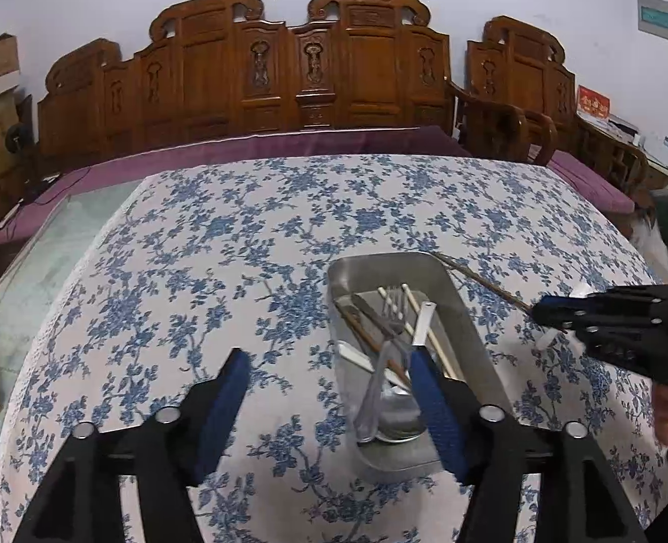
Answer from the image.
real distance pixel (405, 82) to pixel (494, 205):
0.915m
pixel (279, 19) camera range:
0.978m
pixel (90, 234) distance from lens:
0.455m
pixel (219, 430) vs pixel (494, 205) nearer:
pixel (219, 430)
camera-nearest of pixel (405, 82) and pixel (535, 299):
pixel (535, 299)
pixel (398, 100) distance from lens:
1.164m
